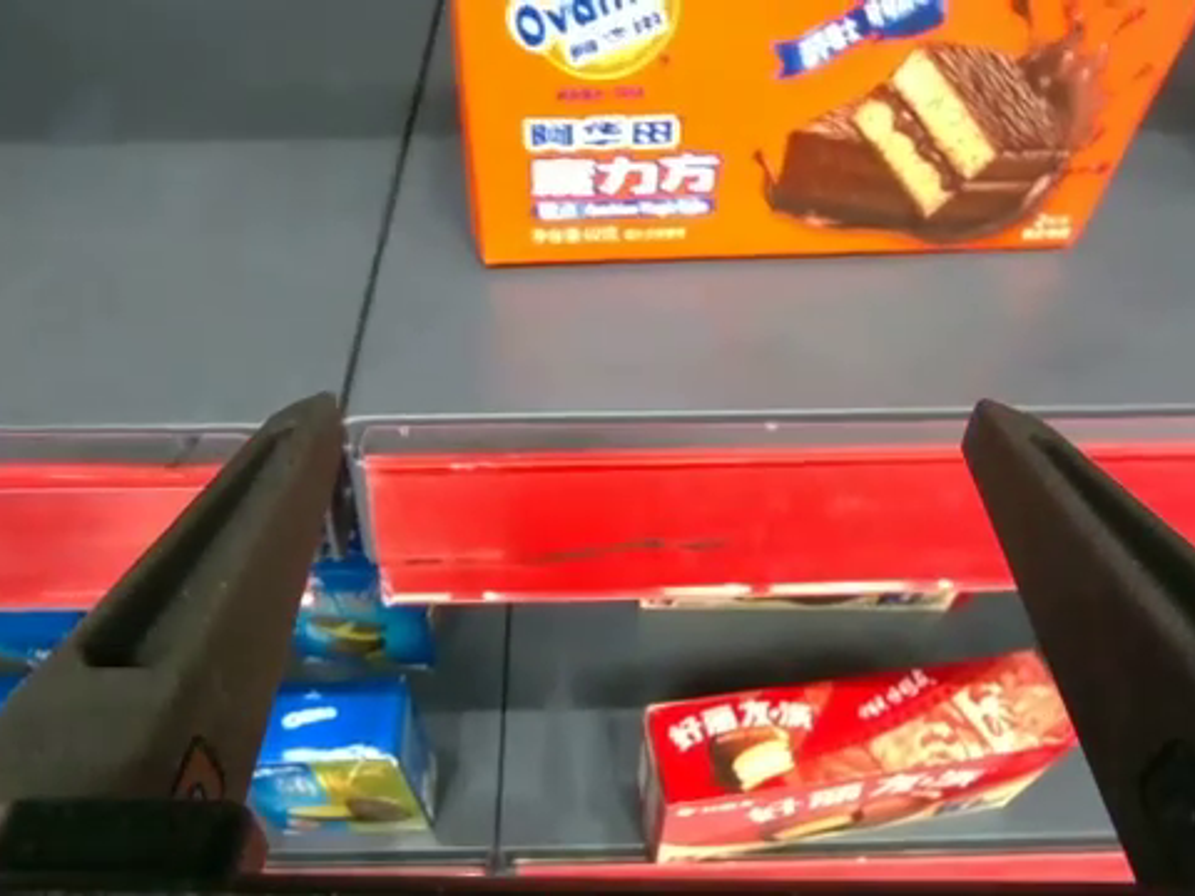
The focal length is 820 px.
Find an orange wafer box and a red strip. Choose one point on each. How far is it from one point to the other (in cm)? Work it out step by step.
Orange wafer box: pixel (802, 113), depth ≈ 21.1 cm
Red strip: pixel (656, 508), depth ≈ 20.7 cm
Gap in the image plane ≈ 10.9 cm
Depth gap = 21.1 − 20.7 = 0.4 cm
Straight-line distance = √(gap in the image plane² + depth gap²) = √(10.9² + 0.4²) = 10.9 cm
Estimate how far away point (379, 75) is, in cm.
31.2
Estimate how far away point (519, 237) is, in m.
0.23
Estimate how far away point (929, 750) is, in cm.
45.2
